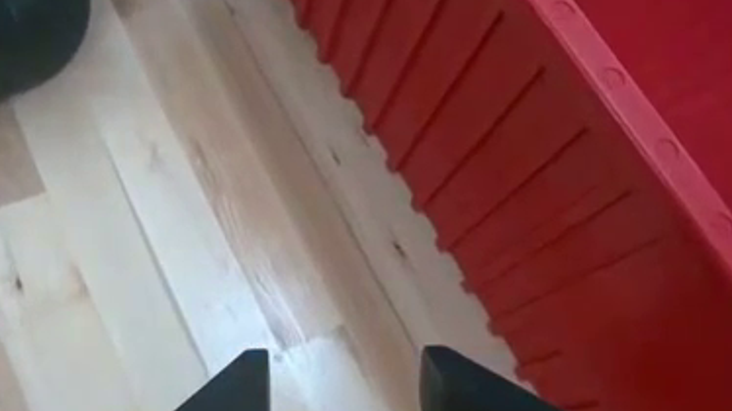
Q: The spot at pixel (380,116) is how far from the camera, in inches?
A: Roughly 16.9 in.
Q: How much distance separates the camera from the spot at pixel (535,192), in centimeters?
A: Around 33.1 cm.
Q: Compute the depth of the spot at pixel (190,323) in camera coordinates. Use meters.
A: Roughly 0.357 m.
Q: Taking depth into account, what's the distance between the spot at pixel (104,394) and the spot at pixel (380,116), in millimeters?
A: Best guess: 245 mm.
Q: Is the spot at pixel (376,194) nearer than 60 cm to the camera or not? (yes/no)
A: yes
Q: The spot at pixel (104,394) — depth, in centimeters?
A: Estimated at 32.5 cm.
